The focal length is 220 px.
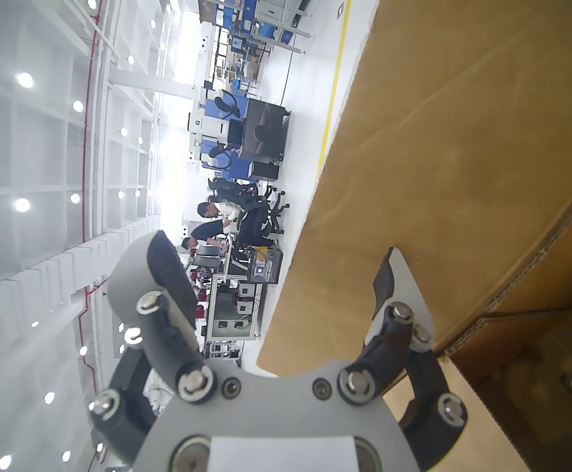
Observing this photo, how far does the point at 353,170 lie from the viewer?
4.18 inches

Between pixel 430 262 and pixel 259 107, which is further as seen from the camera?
pixel 259 107

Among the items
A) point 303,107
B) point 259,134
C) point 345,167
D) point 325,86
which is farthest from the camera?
point 259,134

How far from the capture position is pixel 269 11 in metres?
2.68

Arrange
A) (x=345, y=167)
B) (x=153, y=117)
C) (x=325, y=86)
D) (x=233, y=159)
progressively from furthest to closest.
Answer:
(x=153, y=117) → (x=233, y=159) → (x=325, y=86) → (x=345, y=167)

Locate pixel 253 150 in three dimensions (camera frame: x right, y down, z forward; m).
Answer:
(-0.400, -1.360, 3.284)

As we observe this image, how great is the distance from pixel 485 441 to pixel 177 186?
7.67 meters

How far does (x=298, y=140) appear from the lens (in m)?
2.79

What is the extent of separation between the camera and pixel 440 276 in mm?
123

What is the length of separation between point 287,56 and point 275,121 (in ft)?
5.50

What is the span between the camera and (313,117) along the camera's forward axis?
238.4 centimetres

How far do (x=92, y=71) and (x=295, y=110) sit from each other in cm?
491.5

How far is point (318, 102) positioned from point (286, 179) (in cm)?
107.4

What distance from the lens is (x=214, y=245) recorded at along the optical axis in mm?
3595

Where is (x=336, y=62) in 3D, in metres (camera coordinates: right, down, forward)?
(0.550, -1.695, 1.975)

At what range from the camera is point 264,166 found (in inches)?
139.65

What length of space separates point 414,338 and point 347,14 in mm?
2800

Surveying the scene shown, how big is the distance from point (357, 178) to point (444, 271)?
7.9 centimetres

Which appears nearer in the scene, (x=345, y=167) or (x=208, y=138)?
(x=345, y=167)

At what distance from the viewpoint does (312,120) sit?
7.870 ft

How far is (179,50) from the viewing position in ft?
19.25

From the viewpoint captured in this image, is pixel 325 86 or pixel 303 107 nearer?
pixel 325 86

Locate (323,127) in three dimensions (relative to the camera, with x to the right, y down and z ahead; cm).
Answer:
(44.5, -111.7, 212.0)
